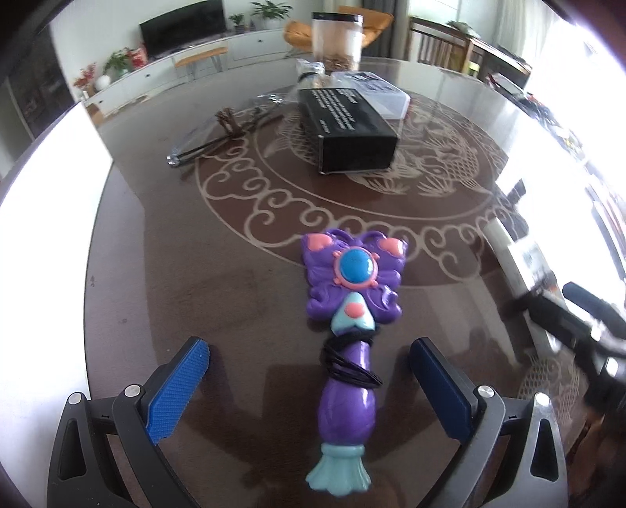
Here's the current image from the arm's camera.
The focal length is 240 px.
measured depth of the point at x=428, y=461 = 82 mm
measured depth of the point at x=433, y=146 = 190 mm
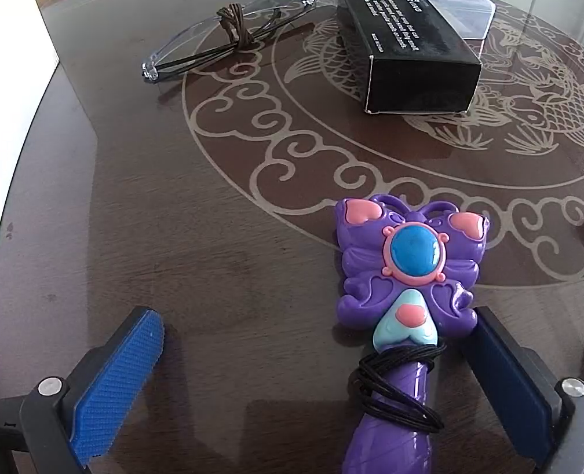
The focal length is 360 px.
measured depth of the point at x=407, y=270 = 104 mm
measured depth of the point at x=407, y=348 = 92 mm
